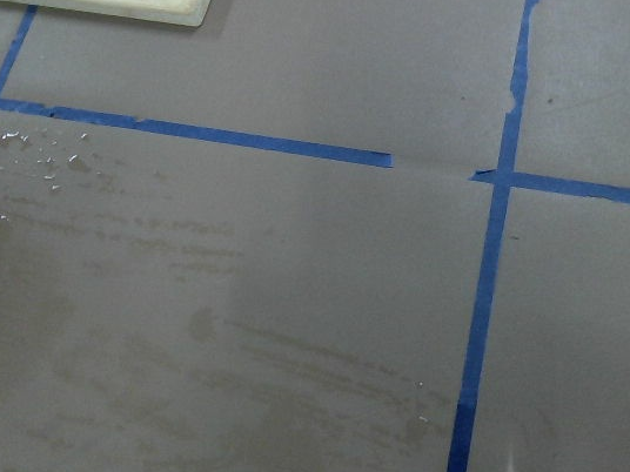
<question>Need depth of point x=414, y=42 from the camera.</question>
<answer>37.5 centimeters</answer>
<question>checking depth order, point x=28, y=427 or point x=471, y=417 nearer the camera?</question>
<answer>Point x=471, y=417</answer>
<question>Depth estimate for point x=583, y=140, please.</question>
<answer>33.3 centimeters</answer>
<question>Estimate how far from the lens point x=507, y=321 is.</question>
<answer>31.4 centimeters</answer>
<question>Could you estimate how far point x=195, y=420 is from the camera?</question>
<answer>33.5 centimeters</answer>
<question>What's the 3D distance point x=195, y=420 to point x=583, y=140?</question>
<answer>29.5 centimeters</answer>
